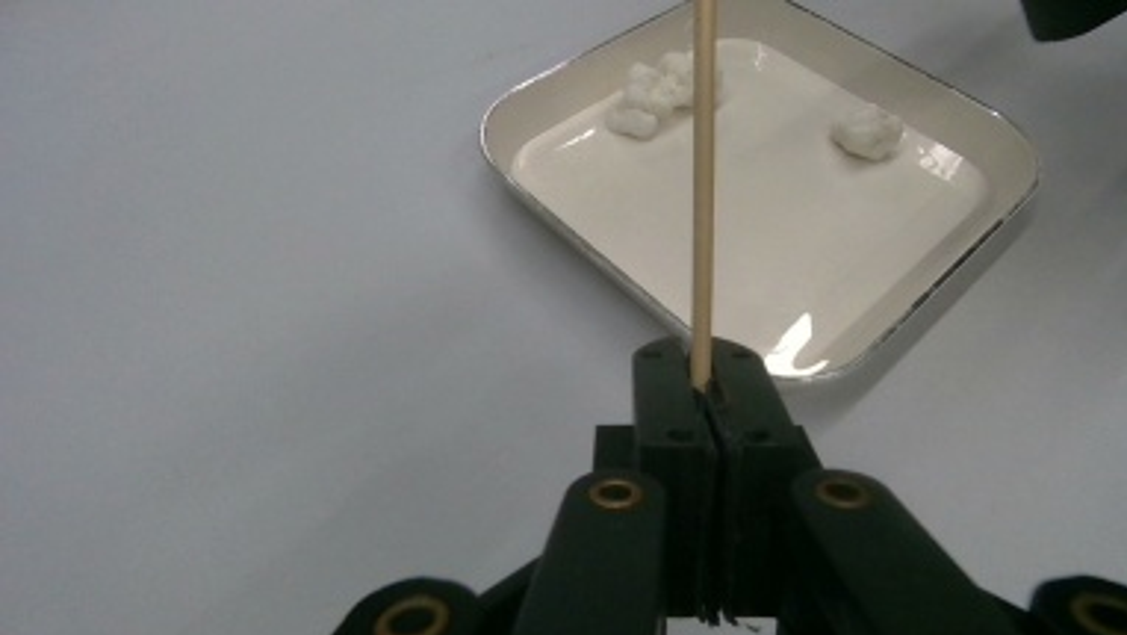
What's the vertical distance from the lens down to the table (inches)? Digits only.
6.3
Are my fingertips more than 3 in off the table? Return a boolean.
False.
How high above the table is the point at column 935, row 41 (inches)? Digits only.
0.0
